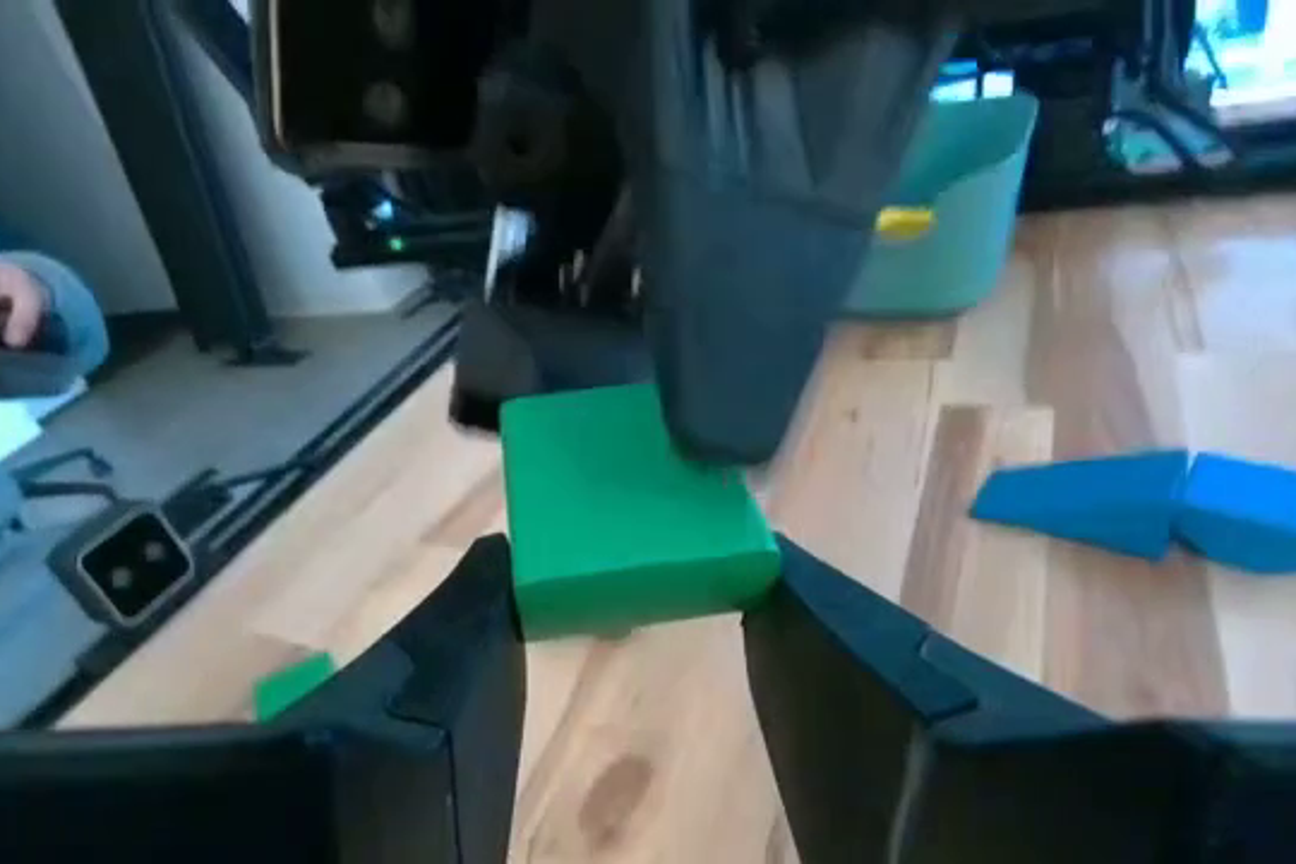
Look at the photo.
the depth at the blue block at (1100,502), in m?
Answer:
0.261
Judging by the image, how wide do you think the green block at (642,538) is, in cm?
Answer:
2.9
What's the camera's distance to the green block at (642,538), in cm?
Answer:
9.0
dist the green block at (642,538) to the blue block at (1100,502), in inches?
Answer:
9.5
